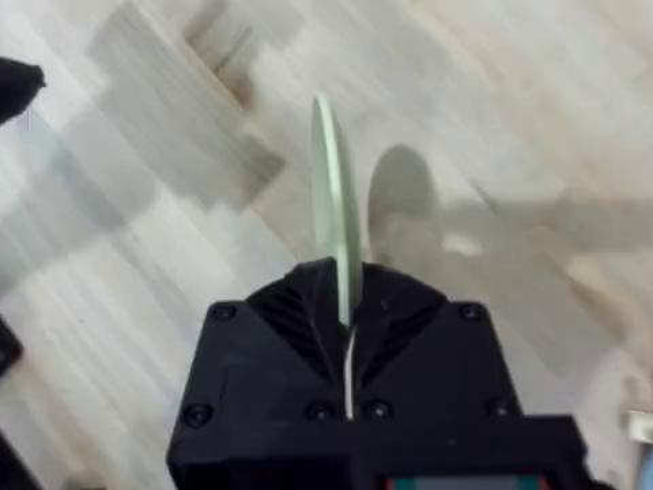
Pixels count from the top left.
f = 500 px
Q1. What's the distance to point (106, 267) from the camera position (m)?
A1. 0.428 metres.

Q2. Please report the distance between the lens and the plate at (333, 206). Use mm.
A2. 175 millimetres.

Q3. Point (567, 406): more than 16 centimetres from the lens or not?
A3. Yes.

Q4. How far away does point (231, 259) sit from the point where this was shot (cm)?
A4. 40.0 centimetres.

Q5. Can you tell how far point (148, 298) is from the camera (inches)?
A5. 16.5 inches.

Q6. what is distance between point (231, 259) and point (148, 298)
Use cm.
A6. 8.2 centimetres.

